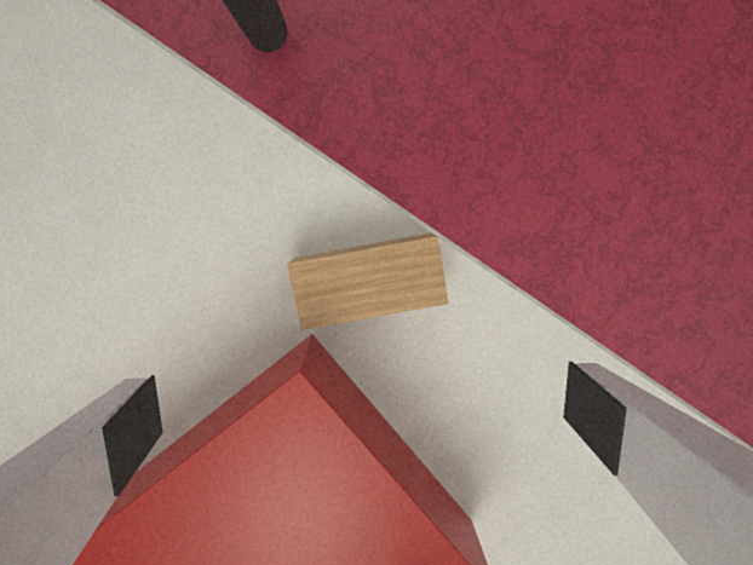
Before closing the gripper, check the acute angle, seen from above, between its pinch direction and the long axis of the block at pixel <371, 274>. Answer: around 9 degrees
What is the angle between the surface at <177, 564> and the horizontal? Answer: around 0 degrees
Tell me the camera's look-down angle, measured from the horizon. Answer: around 80 degrees
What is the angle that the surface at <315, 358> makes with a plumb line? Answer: around 0 degrees
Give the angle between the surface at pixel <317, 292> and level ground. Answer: around 0 degrees
